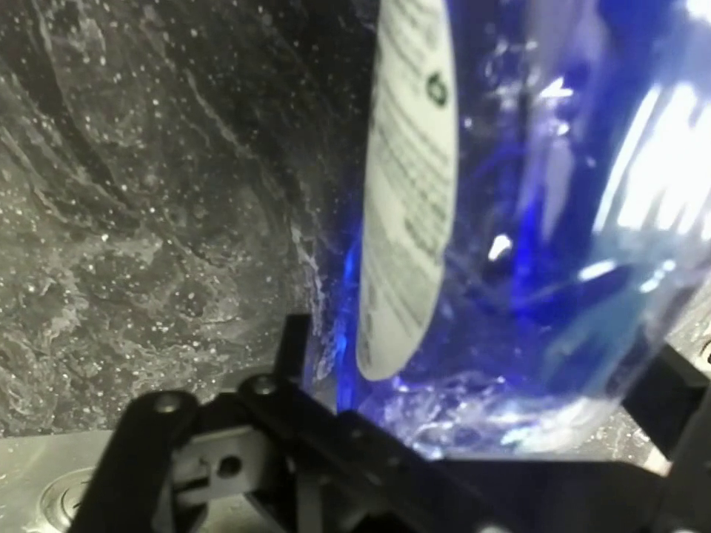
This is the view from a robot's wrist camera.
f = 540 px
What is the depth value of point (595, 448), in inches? I'd estimate 11 inches.
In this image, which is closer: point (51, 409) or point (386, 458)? Point (386, 458) is closer to the camera.
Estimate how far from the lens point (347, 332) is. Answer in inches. That's 9 inches.
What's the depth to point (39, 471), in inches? 17 inches, roughly.
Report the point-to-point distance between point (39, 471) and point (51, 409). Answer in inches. They're about 11 inches apart.
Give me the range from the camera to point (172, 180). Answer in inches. Roughly 7 inches.
